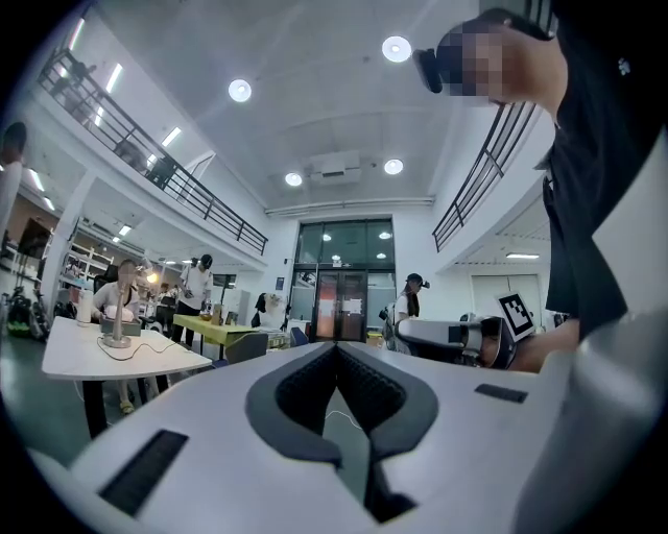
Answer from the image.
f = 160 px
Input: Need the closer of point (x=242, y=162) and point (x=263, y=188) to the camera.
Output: Point (x=242, y=162) is nearer.
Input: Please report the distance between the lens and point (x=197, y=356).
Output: Roughly 0.60 m.
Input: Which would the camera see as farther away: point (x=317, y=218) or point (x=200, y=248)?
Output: The more distant is point (x=317, y=218).
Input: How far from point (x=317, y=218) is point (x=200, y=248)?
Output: About 3.99 m.
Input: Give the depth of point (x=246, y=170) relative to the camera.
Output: Approximately 4.43 m.
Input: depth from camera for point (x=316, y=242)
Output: I'd estimate 5.82 m.
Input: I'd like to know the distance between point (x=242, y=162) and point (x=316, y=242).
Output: Approximately 3.77 m.
